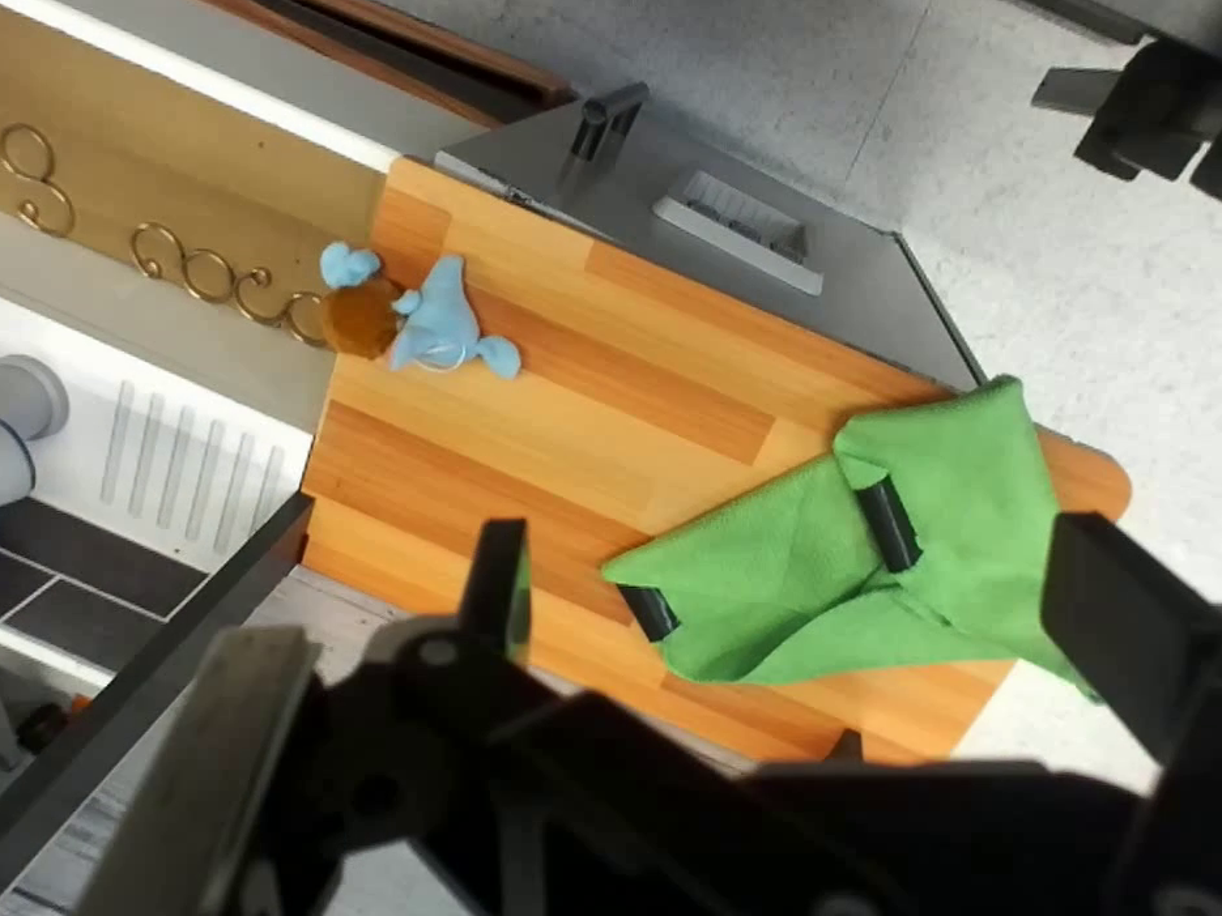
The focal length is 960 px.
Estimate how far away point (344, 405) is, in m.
0.529
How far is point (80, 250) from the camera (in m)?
0.616
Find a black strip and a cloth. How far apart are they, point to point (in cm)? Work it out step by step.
Black strip: pixel (877, 499), depth: about 48.0 cm
Cloth: pixel (796, 610), depth: about 52.4 cm
Gap across the image: about 7.1 cm
Depth gap = 52.4 - 48.0 = 4.4 cm
Straight-line distance = sqrt(gap across the image^2 + depth gap^2) = sqrt(7.1^2 + 4.4^2) = 8.4 cm
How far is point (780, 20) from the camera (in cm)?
101.7
